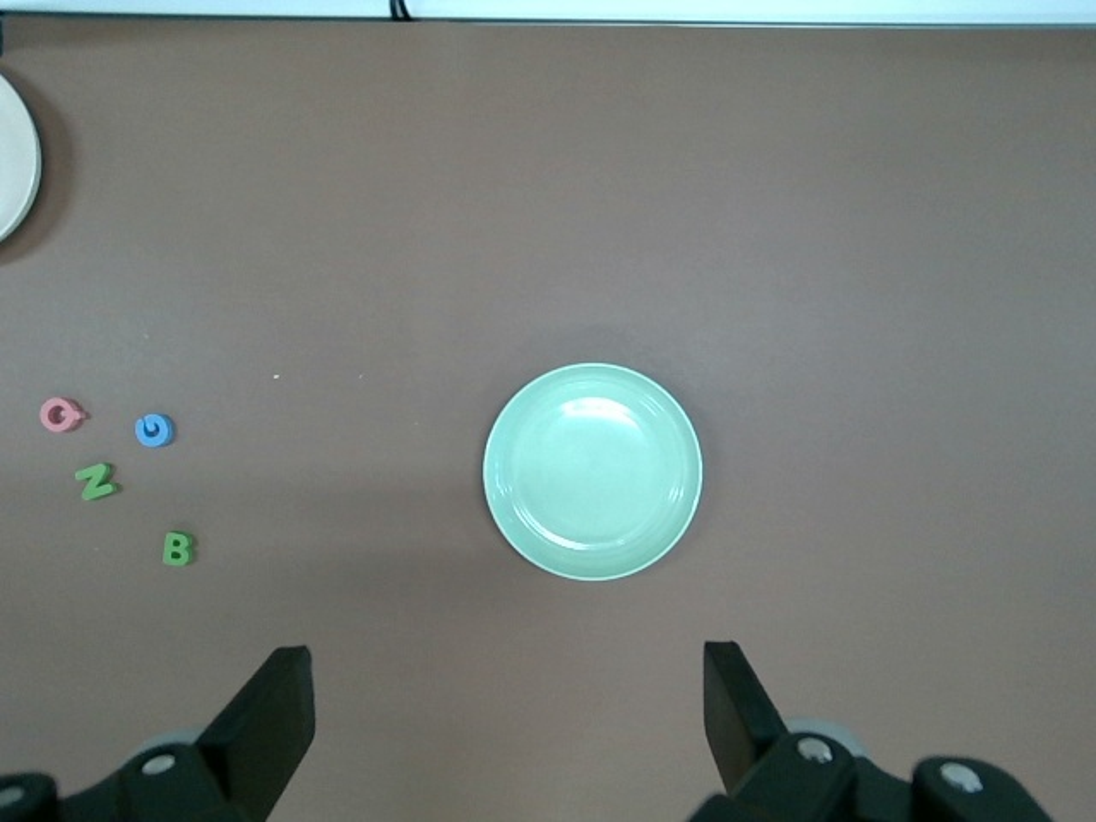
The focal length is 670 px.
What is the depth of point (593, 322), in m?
0.619
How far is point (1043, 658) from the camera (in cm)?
61.1
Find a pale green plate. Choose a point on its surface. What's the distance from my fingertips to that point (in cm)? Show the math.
Where the fingertips would meet: pixel (508, 654), depth ~ 16.4 cm
Pale green plate: pixel (591, 461), depth ~ 61.7 cm
Forward = object depth - fingertip depth = 61.7 - 16.4 = 45.3 cm
Right of the fingertips ~ 4.7 cm
Down from the fingertips ~ -1.5 cm
Straight-line distance = sqrt(forward**2 + right**2 + down**2) = sqrt(45.3**2 + 4.7**2 + (-1.5)**2) = 45.6 cm
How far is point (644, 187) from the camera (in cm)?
61.4
